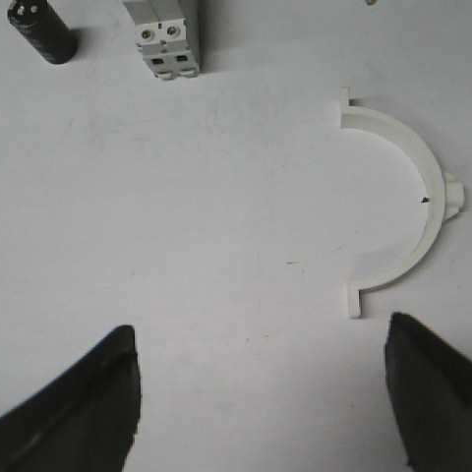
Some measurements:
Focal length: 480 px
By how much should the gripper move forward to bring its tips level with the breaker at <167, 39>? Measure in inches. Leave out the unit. 10
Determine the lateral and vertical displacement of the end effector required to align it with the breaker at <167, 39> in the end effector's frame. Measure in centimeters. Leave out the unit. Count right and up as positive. [-7, 7]
